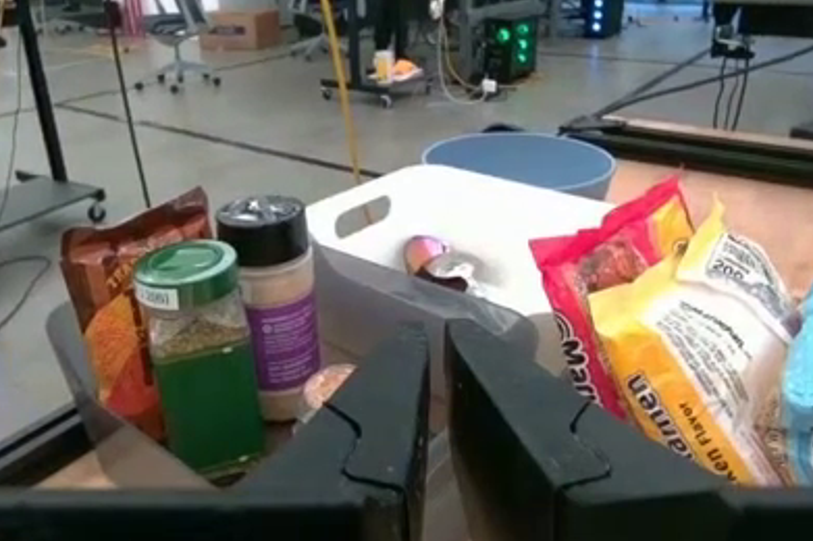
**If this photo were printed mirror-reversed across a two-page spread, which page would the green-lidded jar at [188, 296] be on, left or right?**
right

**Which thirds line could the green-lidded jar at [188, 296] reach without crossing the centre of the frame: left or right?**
left

